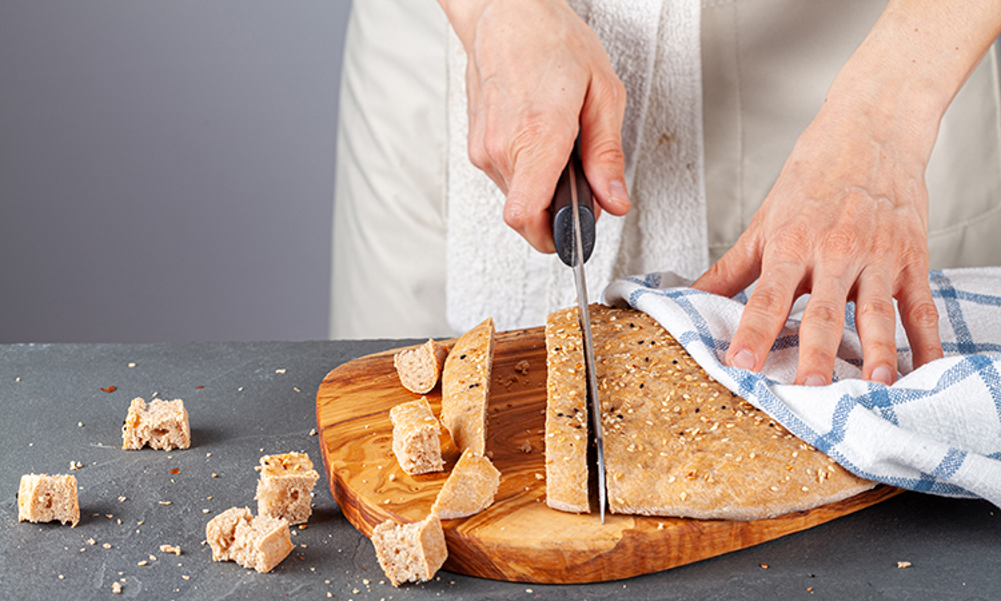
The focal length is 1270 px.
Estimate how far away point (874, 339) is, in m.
0.80
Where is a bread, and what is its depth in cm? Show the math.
Position in the image: (696, 436)
Endpoints: (597, 366), (810, 508)
Apparent size = √((810 - 597)² + (508 - 366)²) = 256 px
Actual size ≈ 14.9 cm
Distance from the camera = focal length · actual size / apparent size = 1270 · 14.9 / 256 = 73.9 cm
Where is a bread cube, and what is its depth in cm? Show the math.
Position in the image: (248, 538)
Endpoints: (206, 530), (291, 548)
Apparent size = √((291 - 206)² + (548 - 530)²) = 87 px
Actual size ≈ 4.8 cm
Distance from the camera = focal length · actual size / apparent size = 1270 · 4.8 / 87 = 70.1 cm
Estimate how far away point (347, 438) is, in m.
0.80
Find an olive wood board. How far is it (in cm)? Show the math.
Position in the image: (521, 484)
Endpoints: (316, 420), (897, 492)
Apparent size = √((897 - 316)² + (492 - 420)²) = 585 px
Actual size ≈ 33.7 cm
Distance from the camera = focal length · actual size / apparent size = 1270 · 33.7 / 585 = 73.2 cm
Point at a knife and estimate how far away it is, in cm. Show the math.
Position in the image: (577, 255)
Endpoints: (574, 146), (603, 522)
Apparent size = √((603 - 574)² + (522 - 146)²) = 377 px
Actual size ≈ 25.1 cm
Distance from the camera = focal length · actual size / apparent size = 1270 · 25.1 / 377 = 84.6 cm
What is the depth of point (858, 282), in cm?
84.3
